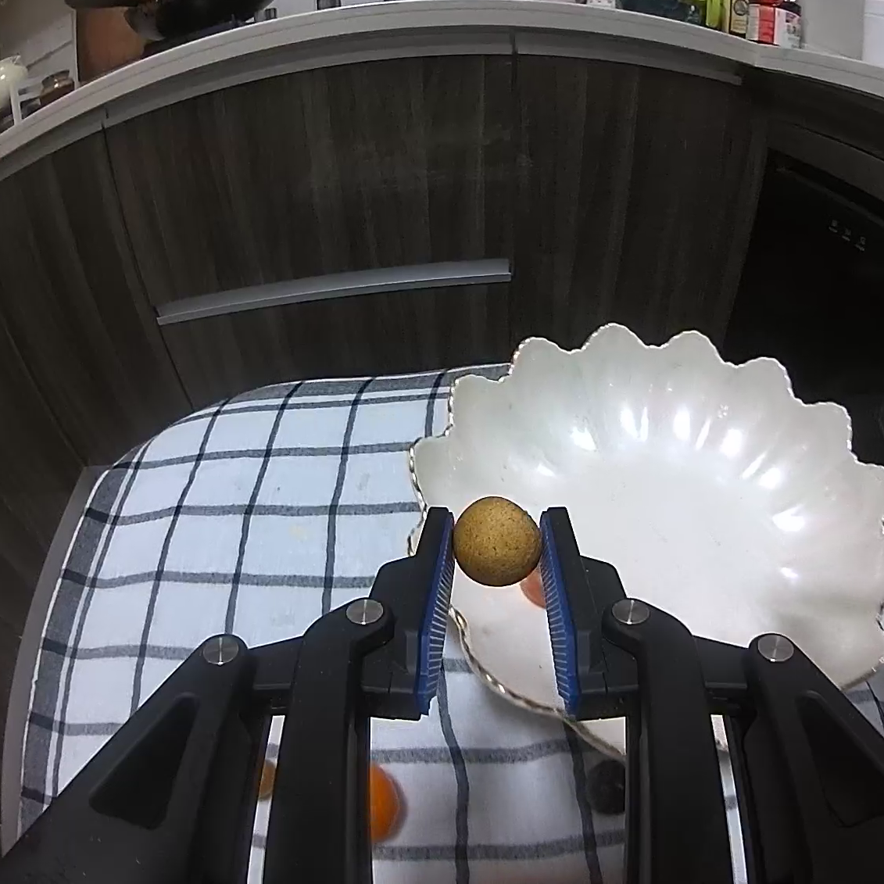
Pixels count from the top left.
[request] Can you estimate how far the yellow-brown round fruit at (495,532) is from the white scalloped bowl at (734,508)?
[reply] I get 0.244 metres.
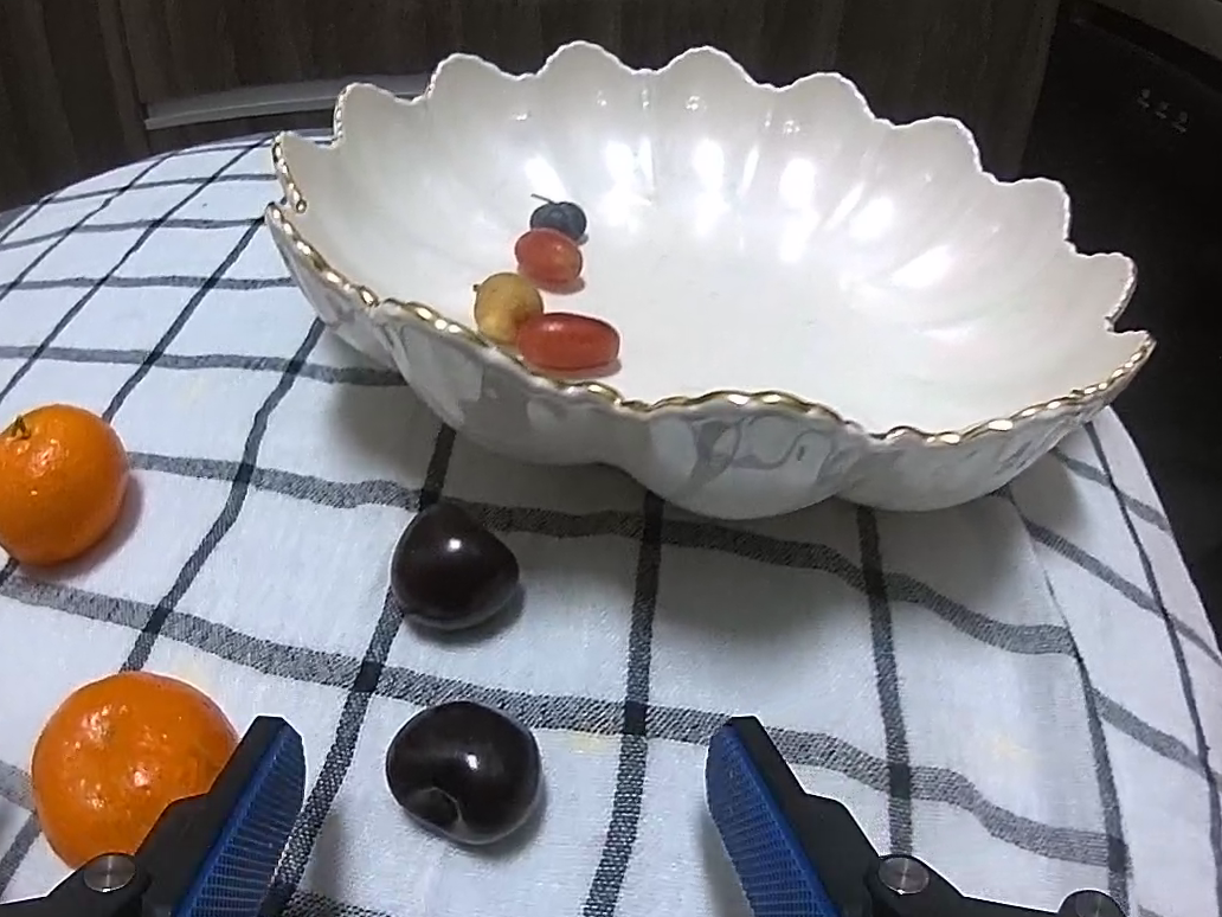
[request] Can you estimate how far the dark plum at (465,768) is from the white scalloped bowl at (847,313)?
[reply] I get 0.219 metres.
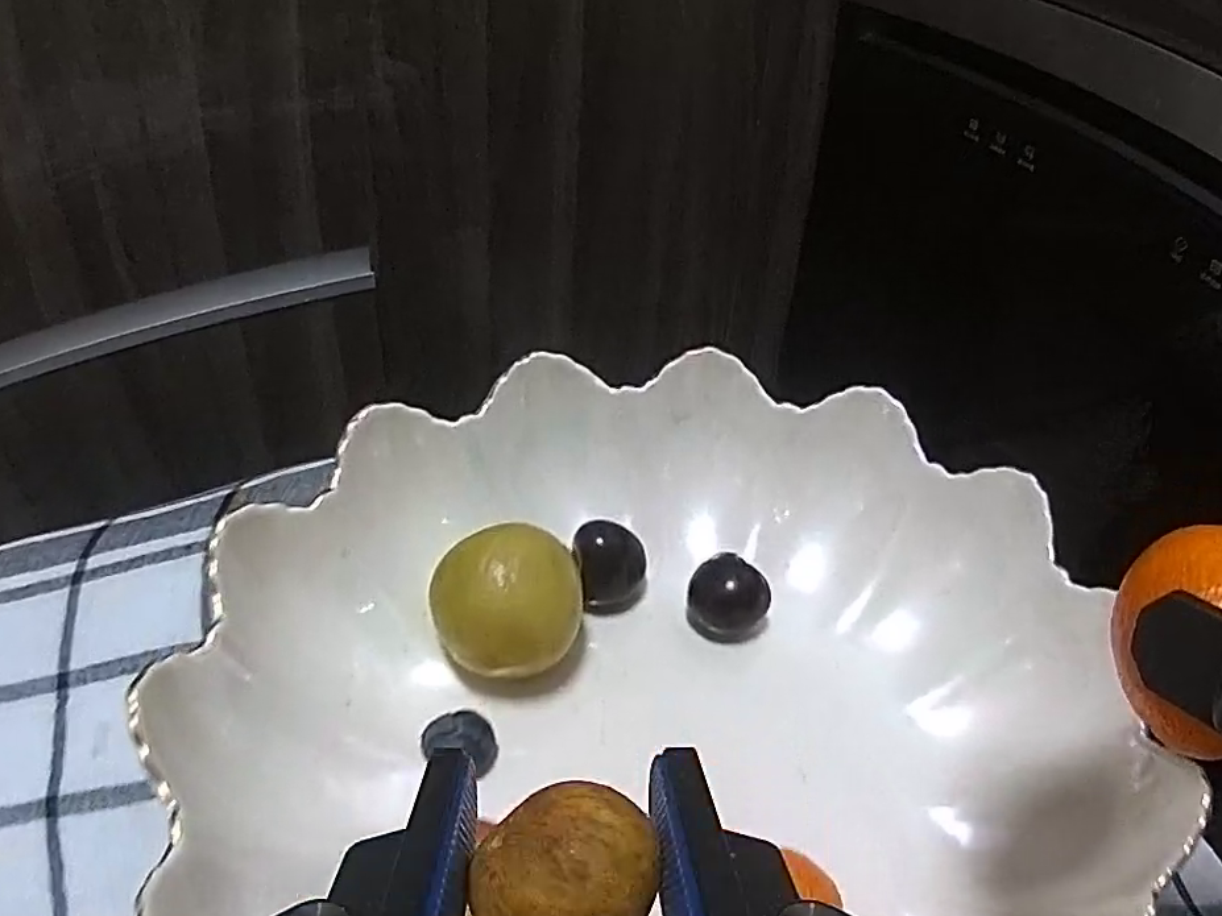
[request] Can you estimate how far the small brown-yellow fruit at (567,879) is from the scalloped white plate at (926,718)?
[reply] I get 0.192 metres.
